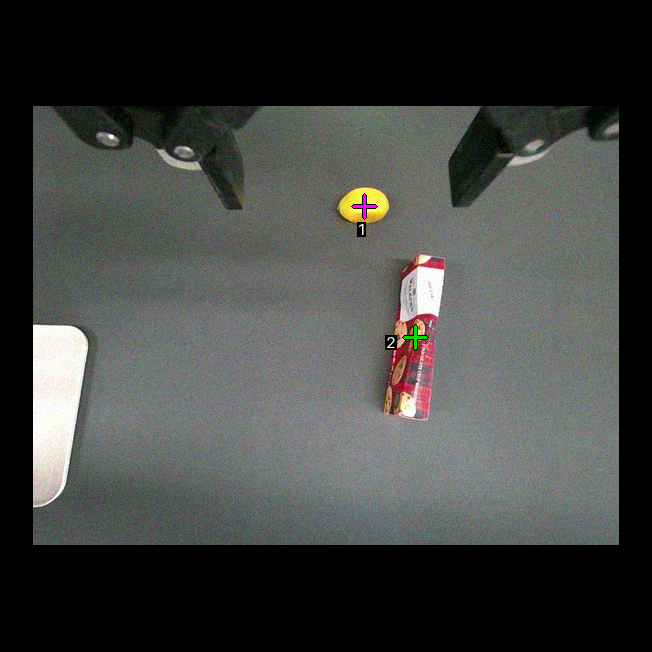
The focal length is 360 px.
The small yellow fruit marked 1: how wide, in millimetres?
The small yellow fruit marked 1: about 57 millimeters.

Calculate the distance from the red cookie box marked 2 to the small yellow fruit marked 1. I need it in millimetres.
Around 227 millimeters.

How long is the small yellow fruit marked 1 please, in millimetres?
Somewhere around 83 millimeters.

